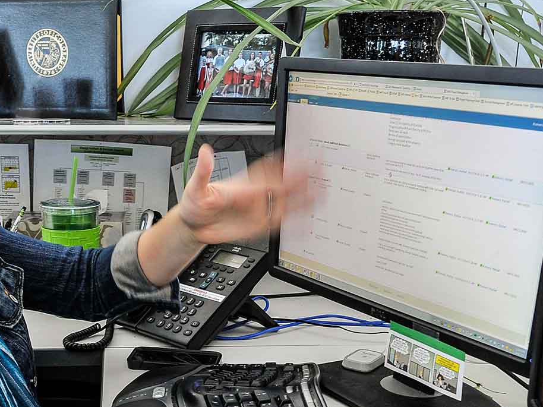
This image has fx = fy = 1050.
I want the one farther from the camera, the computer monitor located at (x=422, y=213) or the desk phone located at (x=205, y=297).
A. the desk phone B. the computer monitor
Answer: A
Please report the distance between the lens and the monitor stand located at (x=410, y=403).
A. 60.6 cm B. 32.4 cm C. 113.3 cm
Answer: C
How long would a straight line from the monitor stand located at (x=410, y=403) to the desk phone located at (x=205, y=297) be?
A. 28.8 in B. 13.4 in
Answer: B
